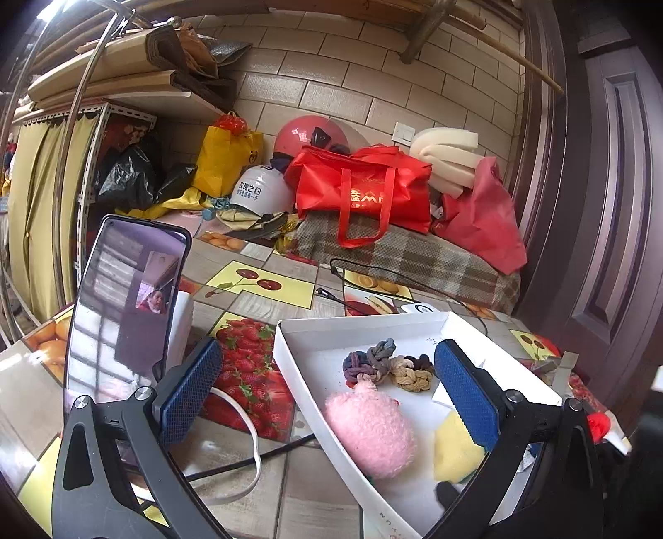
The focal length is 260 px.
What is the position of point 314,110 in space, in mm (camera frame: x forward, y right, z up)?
(865, -53, 636)

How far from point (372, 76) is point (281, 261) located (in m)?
0.880

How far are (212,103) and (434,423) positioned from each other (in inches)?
37.28

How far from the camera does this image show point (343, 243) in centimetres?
66.0

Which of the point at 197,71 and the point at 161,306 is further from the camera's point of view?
the point at 197,71

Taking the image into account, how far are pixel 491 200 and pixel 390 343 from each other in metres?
0.637

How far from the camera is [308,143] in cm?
68.8

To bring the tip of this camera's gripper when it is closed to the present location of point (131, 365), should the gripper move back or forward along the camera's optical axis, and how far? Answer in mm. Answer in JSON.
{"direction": "back", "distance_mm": 25}

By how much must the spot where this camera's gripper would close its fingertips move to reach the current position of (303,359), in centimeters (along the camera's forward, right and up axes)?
(11.6, -2.4, -5.4)

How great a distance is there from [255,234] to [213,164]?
0.892 ft

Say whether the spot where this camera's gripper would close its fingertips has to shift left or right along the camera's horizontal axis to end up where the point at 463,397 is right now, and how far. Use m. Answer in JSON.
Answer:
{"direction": "right", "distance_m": 0.051}

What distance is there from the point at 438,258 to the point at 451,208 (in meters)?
0.213

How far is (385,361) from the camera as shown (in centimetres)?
23.6

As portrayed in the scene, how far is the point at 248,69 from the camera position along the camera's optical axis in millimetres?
797

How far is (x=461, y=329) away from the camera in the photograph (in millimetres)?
369

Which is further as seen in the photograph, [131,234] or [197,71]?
[197,71]

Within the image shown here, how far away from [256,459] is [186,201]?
754mm

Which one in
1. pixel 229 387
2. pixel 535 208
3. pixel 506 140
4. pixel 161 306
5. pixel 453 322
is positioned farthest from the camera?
pixel 506 140

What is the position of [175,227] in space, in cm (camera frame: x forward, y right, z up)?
(14.0, -9.7, 2.8)

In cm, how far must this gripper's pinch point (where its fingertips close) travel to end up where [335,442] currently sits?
6.9

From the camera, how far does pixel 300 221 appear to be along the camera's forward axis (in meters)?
0.700

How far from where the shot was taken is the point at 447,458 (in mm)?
142

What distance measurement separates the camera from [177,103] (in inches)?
21.06

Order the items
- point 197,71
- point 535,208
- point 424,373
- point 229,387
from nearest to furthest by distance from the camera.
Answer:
1. point 229,387
2. point 424,373
3. point 197,71
4. point 535,208

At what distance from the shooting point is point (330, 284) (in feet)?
1.590

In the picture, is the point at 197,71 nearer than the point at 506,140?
Yes

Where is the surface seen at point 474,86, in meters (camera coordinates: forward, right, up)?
(0.792, 0.667, 0.843)
